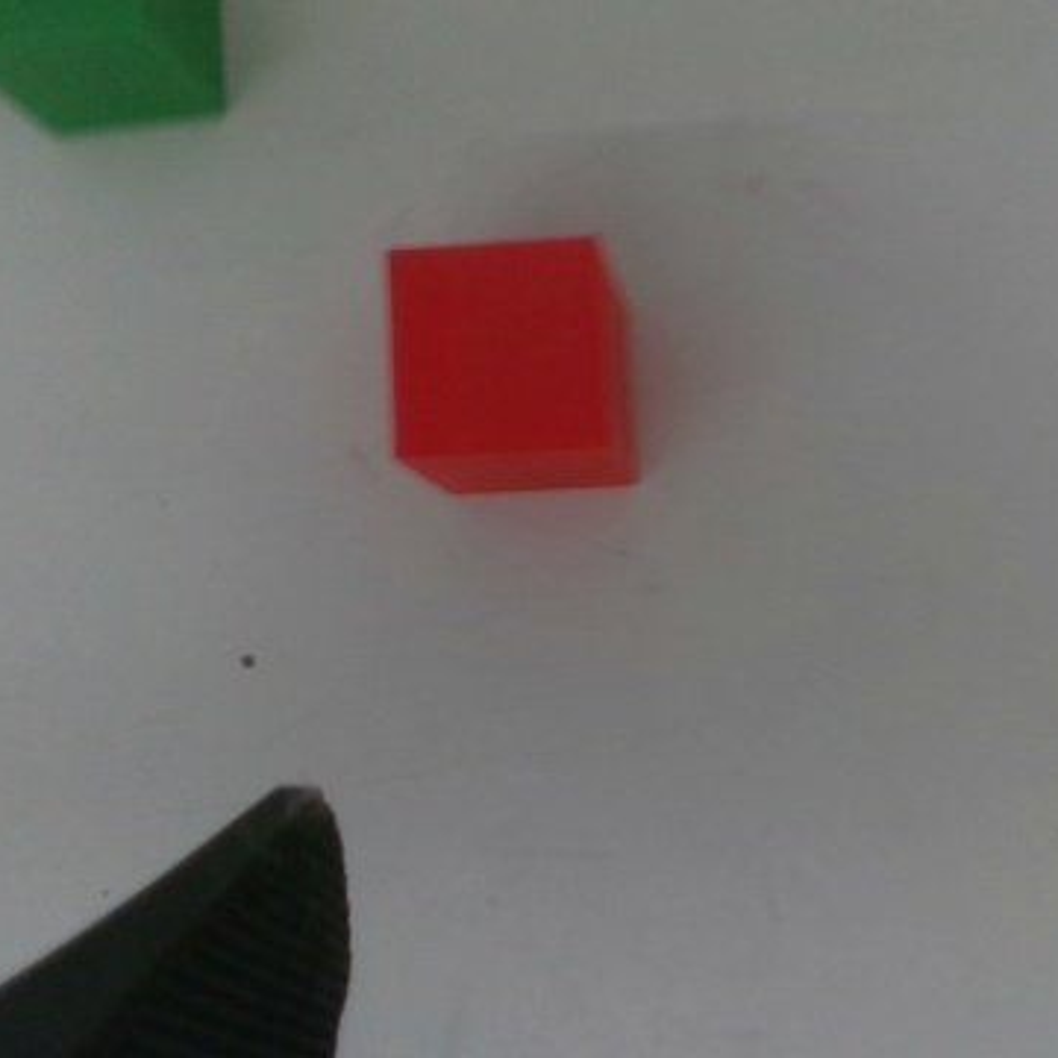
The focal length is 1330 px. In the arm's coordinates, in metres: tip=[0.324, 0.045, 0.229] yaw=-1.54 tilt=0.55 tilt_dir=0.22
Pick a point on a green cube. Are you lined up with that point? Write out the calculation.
Green cube: at (95, 60)
Going straight down, the gripper lands at: (800, 813)
Gap right in the image ≈ -0.170 m
Gap up in the image ≈ 0.182 m
Image right, in the arm's axes = (cos(yaw), sin(yaw)) = (cos(-1.54), sin(-1.54)) = (0.031, -1.000)
Image up, in the arm's axes = (-sin(yaw), cos(yaw)) = (1.000, 0.031)
Move = gap right · image right + gap up · image up = -0.170 · (0.031, -1.000) + 0.182 · (1.000, 0.031) = (0.177, 0.176) m
New position = tip + move = (0.324, 0.045) + (0.177, 0.176) = (0.501, 0.221) m
Distance to move = √(0.177² + 0.176²) = 0.250 m
Lined up (within 0.02 m)? 0.250 ≥ 0.02, so no
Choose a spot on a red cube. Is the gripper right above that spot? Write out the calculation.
Red cube: at (509, 360)
Going straight down, the gripper lands at: (800, 813)
Gap right in the image ≈ -0.059 m
Gap up in the image ≈ 0.096 m
Image right, in the arm's axes = (cos(yaw), sin(yaw)) = (cos(-1.54), sin(-1.54)) = (0.031, -1.000)
Image up, in the arm's axes = (-sin(yaw), cos(yaw)) = (1.000, 0.031)
Move = gap right · image right + gap up · image up = -0.059 · (0.031, -1.000) + 0.096 · (1.000, 0.031) = (0.094, 0.062) m
New position = tip + move = (0.324, 0.045) + (0.094, 0.062) = (0.418, 0.107) m
Distance to move = √(0.094² + 0.062²) = 0.113 m
Lined up (within 0.02 m)? 0.113 ≥ 0.02, so no
